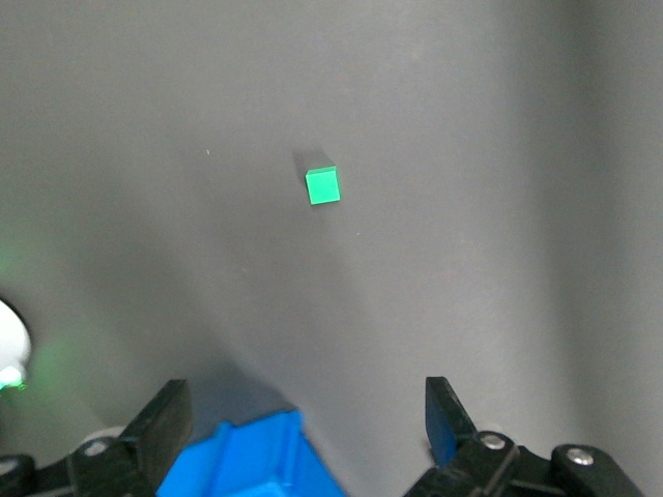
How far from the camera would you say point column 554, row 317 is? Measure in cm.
about 55.5 cm
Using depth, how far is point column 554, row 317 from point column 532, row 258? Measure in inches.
about 3.9 in
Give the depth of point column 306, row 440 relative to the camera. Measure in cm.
about 64.6 cm
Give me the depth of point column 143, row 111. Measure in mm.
about 474 mm
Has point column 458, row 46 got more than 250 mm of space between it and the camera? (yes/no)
yes
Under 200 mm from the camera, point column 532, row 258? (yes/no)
no
